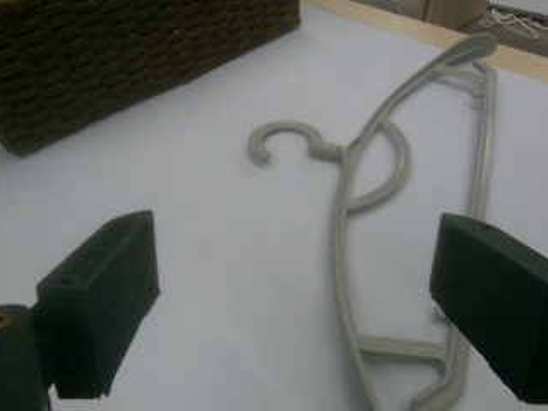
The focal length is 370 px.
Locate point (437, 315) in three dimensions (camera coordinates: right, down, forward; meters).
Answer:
(0.094, 0.064, 0.218)

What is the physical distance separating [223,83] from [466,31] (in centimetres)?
198.1

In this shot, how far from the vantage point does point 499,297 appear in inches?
3.06

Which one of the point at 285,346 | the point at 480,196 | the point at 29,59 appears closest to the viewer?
the point at 285,346

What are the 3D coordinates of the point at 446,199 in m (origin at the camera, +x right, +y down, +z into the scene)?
(0.126, -0.004, 0.278)

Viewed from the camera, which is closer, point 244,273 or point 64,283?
point 64,283

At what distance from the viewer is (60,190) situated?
0.31 metres

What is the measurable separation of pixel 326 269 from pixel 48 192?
0.24m

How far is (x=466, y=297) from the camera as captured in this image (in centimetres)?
8.8

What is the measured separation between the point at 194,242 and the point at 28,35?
0.730ft

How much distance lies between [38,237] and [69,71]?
0.16 meters

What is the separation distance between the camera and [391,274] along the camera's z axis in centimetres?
23.8

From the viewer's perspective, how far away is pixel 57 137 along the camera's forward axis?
0.35m

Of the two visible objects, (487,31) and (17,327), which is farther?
(487,31)

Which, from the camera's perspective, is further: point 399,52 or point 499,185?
point 399,52

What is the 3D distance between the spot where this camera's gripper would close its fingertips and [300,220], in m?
0.16

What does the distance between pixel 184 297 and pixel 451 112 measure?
286mm

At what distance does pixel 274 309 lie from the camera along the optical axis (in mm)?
227

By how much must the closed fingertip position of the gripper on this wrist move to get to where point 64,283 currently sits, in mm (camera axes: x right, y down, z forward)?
(-42, 7, -48)

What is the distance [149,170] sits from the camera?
0.32m

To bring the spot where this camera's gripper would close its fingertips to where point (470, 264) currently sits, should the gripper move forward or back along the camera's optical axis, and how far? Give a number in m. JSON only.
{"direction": "back", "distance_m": 0.026}

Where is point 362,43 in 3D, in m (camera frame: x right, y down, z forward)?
(0.106, -0.194, 0.451)

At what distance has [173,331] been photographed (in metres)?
0.22

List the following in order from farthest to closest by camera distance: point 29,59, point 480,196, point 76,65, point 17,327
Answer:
point 76,65, point 29,59, point 480,196, point 17,327

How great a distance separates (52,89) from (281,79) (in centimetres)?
22.5

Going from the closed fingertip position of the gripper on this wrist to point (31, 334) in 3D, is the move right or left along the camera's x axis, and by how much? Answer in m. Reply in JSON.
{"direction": "left", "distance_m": 0.043}

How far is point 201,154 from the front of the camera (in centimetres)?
32.8
